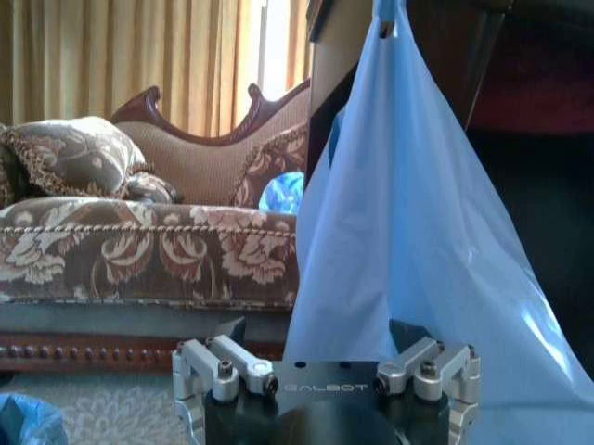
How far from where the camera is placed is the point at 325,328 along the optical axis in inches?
8.07

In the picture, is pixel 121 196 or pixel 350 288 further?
pixel 121 196

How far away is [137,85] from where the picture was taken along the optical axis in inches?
90.37

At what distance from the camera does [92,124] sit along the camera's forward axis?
4.100 feet

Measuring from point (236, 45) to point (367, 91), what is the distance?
2.38m

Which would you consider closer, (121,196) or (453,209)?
(453,209)

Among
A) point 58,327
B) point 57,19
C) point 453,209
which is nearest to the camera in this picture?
point 453,209

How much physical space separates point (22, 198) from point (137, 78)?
1618 mm

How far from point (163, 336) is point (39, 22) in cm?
233.4

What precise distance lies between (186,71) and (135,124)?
760 mm

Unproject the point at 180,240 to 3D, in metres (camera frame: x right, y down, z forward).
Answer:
(-0.340, 0.027, 0.867)

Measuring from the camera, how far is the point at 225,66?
90.83 inches

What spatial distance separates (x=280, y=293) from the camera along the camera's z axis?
90.0cm

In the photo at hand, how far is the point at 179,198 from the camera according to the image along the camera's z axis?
164.0 centimetres

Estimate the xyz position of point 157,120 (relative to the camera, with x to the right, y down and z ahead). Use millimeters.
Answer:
(-821, -467, 1744)

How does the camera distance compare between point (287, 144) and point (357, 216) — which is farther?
point (287, 144)

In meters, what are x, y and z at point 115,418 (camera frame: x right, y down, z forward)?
(-0.533, 0.416, 0.870)

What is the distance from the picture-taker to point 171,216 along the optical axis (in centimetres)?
88.9

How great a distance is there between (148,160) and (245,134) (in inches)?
21.98

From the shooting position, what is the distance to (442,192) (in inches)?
7.39

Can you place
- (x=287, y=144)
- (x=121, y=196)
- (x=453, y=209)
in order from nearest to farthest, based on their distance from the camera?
(x=453, y=209) < (x=121, y=196) < (x=287, y=144)

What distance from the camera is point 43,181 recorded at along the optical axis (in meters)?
0.92

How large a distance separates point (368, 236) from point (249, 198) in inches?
51.35
